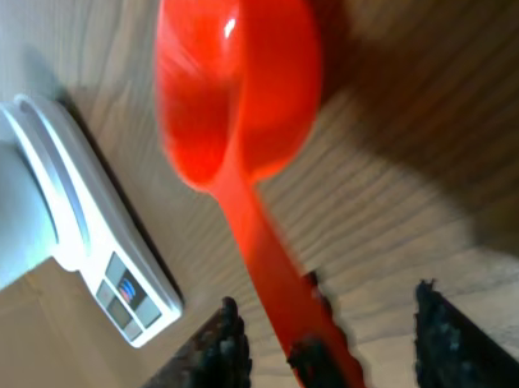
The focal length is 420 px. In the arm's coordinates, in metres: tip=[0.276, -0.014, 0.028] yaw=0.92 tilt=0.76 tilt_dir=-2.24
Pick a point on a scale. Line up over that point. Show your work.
Scale: pixel (41, 207)
Going straight down, the gripper lands at: (421, 257)
Offset right in the image ≈ -0.274 m
Offset up in the image ≈ -0.063 m, after correcting for the viewing angle (in raw pixels, the point is above the landing spot)
Image right, in the arm's axes = (cos(yaw), sin(yaw)) = (cos(0.92), sin(0.92)) = (0.606, 0.796)
Image up, in the arm's axes = (-sin(yaw), cos(yaw)) = (-0.796, 0.606)
Move = offset right * image right + offset up * image up = -0.274 * (0.606, 0.796) + (-0.063) * (-0.796, 0.606) = (-0.116, -0.256) m
Goal = tip + move = (0.276, -0.014) + (-0.116, -0.256) = (0.160, -0.270) m
Distance to move = sqrt((-0.116)^2 + (-0.256)^2) = 0.281 m
Lined up already (within 0.02 m)? 0.281 >= 0.02, so no
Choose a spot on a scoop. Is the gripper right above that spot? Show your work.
Scoop: pixel (216, 86)
Going straight down, the gripper lands at: (421, 257)
Offset right in the image ≈ -0.056 m
Offset up in the image ≈ 0.048 m
Image right, in the arm's axes = (cos(yaw), sin(yaw)) = (cos(0.92), sin(0.92)) = (0.606, 0.796)
Image up, in the arm's axes = (-sin(yaw), cos(yaw)) = (-0.796, 0.606)
Move = offset right * image right + offset up * image up = -0.056 * (0.606, 0.796) + 0.048 * (-0.796, 0.606) = (-0.072, -0.015) m
Goal = tip + move = (0.276, -0.014) + (-0.072, -0.015) = (0.204, -0.029) m
Distance to move = sqrt((-0.072)^2 + (-0.015)^2) = 0.074 m
Lined up (within 0.02 m)? 0.074 >= 0.02, so no
